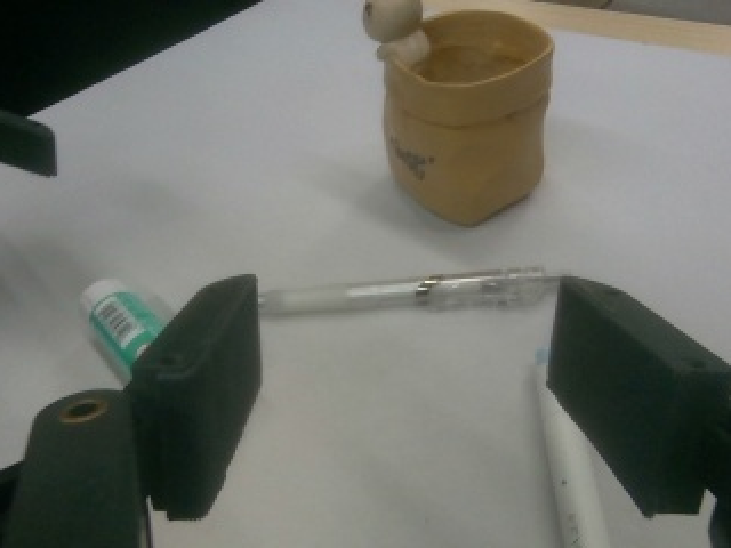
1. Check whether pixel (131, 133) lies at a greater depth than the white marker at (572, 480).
yes
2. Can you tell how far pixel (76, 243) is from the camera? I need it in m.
about 0.295 m
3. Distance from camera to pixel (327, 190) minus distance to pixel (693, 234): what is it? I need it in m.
about 0.065 m
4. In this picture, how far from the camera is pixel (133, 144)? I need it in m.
about 0.369 m
